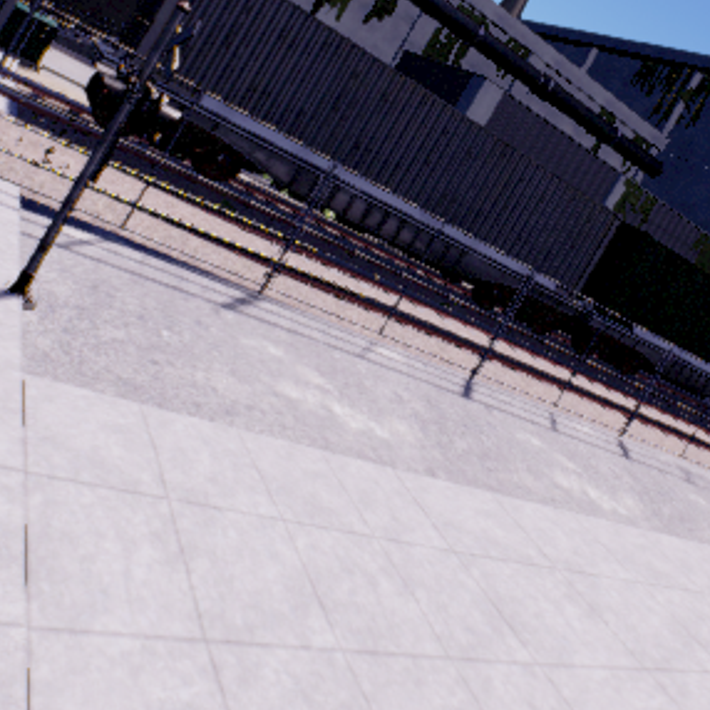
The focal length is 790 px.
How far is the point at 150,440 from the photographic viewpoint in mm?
6292

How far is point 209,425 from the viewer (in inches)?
275

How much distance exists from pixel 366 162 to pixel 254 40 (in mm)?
3486

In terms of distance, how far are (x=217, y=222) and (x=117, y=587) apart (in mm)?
10012

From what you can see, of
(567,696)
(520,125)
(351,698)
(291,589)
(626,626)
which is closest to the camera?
(351,698)

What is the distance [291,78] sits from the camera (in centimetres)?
1591

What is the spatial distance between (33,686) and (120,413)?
269 cm

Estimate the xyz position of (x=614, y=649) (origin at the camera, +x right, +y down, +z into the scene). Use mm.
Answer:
(2223, 2414, 6888)

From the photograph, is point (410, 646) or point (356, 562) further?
point (356, 562)

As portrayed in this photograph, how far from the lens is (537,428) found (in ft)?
43.7

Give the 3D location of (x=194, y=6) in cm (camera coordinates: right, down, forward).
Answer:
(-292, -654, 1475)

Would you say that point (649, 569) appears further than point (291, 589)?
Yes

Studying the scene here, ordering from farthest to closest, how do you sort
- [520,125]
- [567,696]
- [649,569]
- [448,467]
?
[520,125] > [448,467] > [649,569] > [567,696]

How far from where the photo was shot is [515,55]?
3462 cm

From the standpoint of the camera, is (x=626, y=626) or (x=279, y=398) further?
(x=279, y=398)

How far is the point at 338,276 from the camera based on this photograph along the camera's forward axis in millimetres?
15322

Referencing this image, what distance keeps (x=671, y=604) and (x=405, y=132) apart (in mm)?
11762

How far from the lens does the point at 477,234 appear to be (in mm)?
19026

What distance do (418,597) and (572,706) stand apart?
50.4 inches

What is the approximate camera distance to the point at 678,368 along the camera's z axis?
23553 mm

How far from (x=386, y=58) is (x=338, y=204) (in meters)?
19.4

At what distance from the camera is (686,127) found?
39809mm

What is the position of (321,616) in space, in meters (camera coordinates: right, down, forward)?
(-0.13, 1.54, 5.35)
